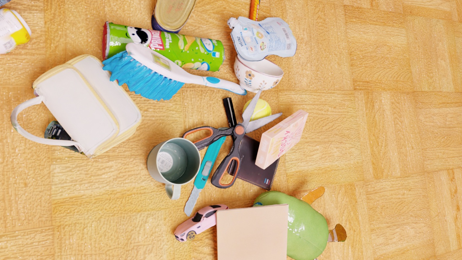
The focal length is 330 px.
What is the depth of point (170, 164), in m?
0.588
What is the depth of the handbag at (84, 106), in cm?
56.6
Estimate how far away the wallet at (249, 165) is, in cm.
74.3
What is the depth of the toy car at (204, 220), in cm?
67.0
